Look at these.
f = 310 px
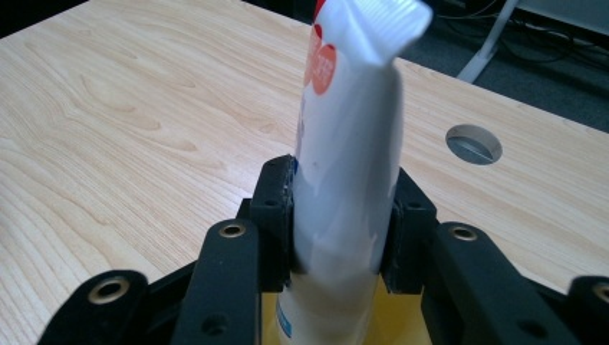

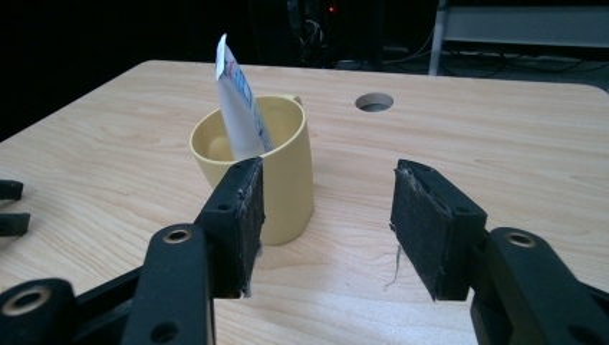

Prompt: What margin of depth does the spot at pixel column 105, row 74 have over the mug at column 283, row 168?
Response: 0.914 m

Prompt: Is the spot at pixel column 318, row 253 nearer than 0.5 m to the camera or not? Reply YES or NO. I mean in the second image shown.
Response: YES

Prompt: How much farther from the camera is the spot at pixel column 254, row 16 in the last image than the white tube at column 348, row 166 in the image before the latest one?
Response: 1.453 m

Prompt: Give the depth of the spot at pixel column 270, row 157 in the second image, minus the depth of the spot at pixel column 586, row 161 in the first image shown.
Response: -0.076 m

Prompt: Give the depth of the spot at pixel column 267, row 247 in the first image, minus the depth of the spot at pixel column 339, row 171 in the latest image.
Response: -0.244 m

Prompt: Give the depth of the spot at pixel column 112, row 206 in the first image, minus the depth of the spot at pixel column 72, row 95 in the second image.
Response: -0.796 m

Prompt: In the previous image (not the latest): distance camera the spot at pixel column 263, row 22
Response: 0.419 m

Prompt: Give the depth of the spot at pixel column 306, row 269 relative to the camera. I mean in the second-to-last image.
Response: 0.079 m

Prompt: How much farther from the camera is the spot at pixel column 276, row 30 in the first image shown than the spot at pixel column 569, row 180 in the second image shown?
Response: 0.137 m

